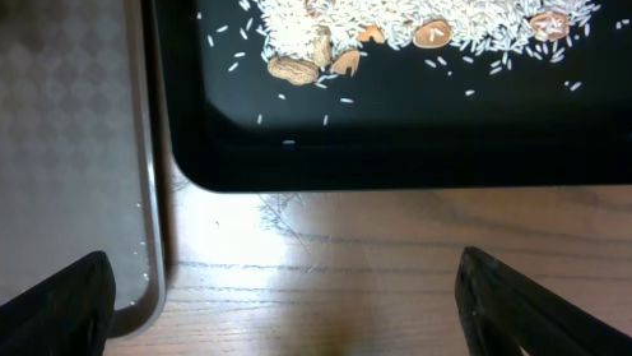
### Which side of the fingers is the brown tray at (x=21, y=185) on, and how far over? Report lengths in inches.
Left by 6.4 inches.

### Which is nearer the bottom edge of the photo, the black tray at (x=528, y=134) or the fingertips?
The fingertips.

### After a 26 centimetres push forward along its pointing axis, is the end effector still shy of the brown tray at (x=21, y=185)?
Nope.

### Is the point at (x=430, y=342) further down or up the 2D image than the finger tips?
Down.

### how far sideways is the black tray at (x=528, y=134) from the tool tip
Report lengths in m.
Right by 0.142 metres.

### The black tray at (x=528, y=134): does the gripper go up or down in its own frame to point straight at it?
Down.

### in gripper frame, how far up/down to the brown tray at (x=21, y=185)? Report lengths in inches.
Down by 2.6 inches.

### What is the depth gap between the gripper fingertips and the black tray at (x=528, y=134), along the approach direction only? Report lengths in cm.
14.2 centimetres.

